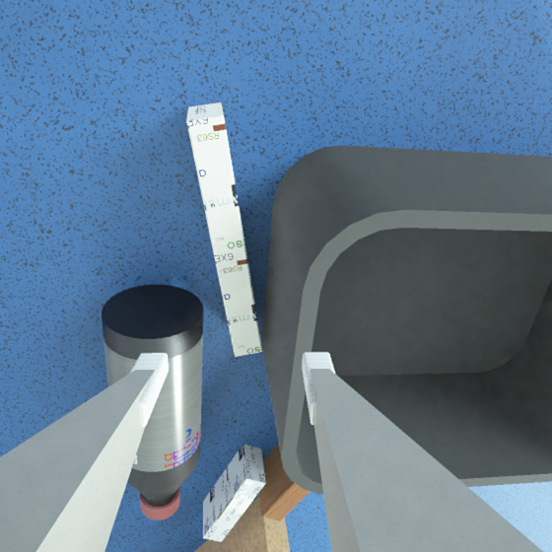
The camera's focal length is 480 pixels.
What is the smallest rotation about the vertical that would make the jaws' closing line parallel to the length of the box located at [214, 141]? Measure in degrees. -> 83°.
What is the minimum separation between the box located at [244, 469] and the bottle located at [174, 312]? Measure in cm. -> 3.4 centimetres.
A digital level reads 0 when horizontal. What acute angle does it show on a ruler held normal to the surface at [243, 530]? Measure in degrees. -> 0°.
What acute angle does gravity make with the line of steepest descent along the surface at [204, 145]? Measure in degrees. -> 90°.
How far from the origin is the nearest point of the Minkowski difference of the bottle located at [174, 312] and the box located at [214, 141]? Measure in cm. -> 1.3 centimetres.
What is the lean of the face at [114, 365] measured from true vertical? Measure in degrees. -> 44°.
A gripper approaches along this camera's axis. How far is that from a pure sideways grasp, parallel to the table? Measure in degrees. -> 59°.
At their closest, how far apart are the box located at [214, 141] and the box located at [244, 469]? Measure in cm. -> 12.2 centimetres.
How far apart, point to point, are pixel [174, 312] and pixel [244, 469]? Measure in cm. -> 16.1 centimetres.
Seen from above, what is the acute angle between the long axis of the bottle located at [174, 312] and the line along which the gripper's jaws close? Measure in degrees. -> 85°.
